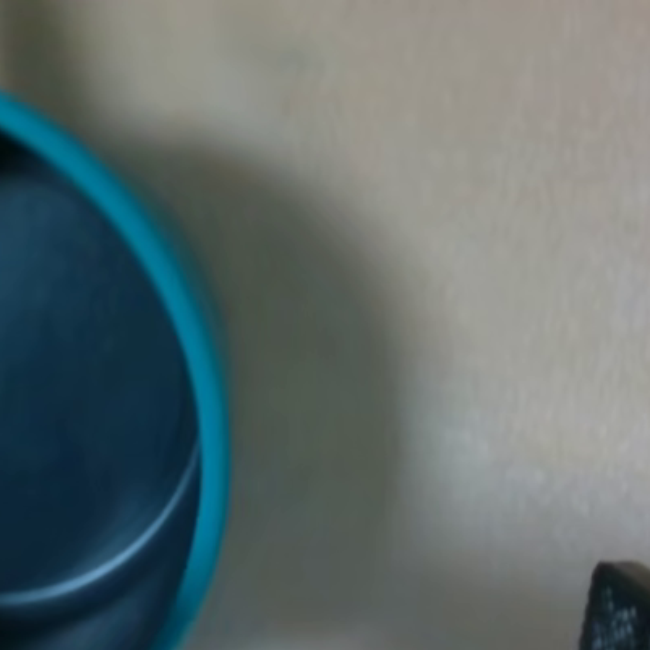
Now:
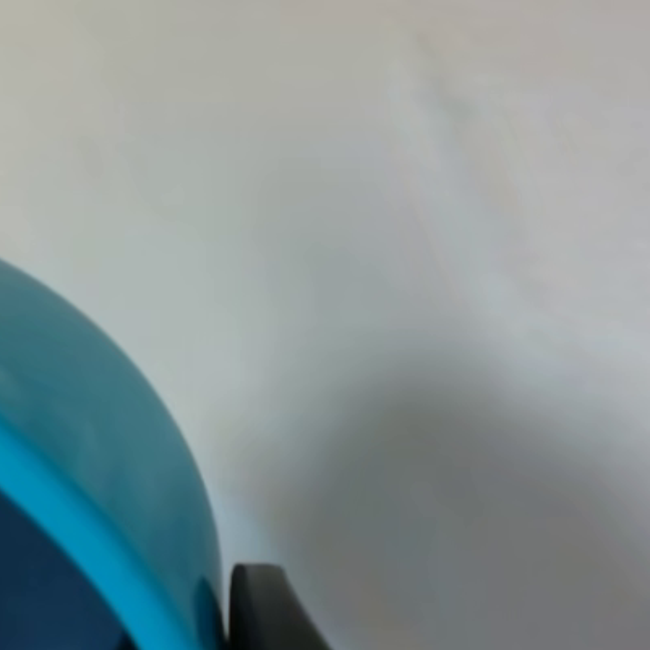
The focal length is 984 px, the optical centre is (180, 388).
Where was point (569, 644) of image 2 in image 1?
out of view
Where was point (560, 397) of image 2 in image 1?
[482, 473]
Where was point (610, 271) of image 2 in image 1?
[543, 274]
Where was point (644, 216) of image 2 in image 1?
[590, 182]
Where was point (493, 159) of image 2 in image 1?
[341, 115]
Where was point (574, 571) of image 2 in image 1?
out of view
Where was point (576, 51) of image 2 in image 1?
out of view
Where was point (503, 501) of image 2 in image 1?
[412, 631]
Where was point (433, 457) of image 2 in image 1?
[301, 574]
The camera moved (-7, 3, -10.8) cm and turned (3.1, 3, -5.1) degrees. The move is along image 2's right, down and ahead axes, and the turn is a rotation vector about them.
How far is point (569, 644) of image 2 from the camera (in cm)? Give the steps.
Match in image 1: out of view, so can't triangulate
Estimated depth ≈ 32.0 cm
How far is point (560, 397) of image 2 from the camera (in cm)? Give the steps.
Match in image 1: (482, 473)
Lens distortion: small
Corrected for the turn = (482, 473) rotated by (-3.1, -3, 5.1) degrees = (417, 549)
Parallax in y = 549 − 397 = 152 px
Pixels from centre = 549 − 388 = 161 px
Depth = (focal length × move down − pixels from centre × move ahead) ÷ parallax = (984 × 3 − 161 × (-10.8)) ÷ 152 = (2952 − (-1738.8)) ÷ 152 = 4690.8 ÷ 152 = 30.9 cm
